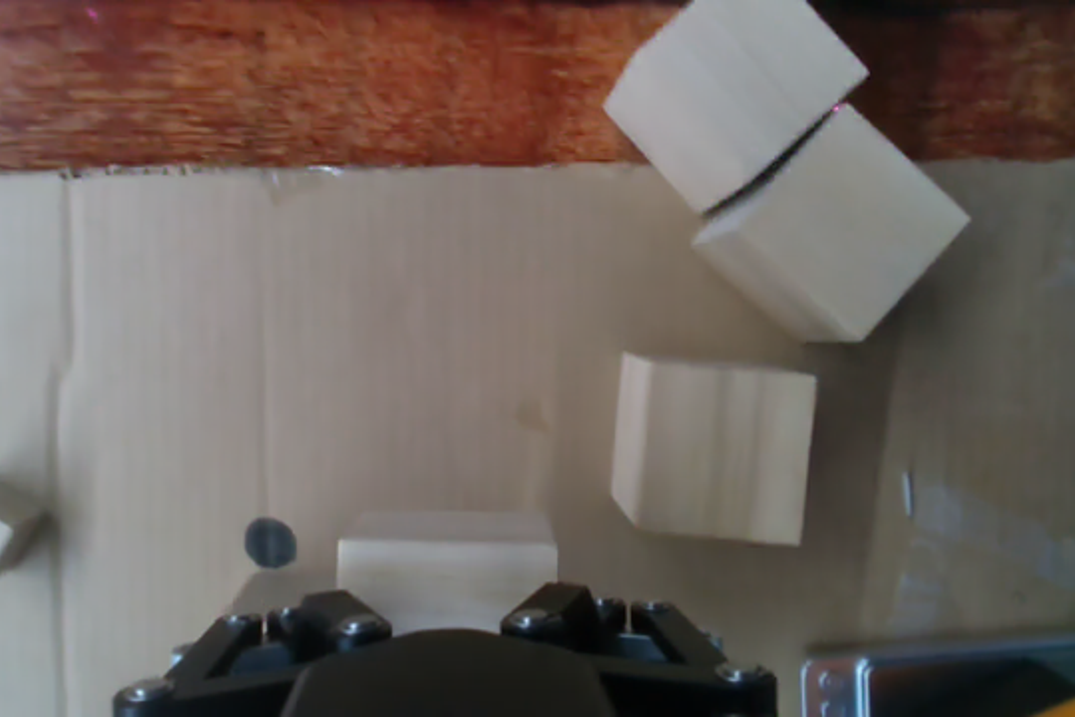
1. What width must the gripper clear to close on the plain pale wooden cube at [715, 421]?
2.8 in
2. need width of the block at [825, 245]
3.0 in
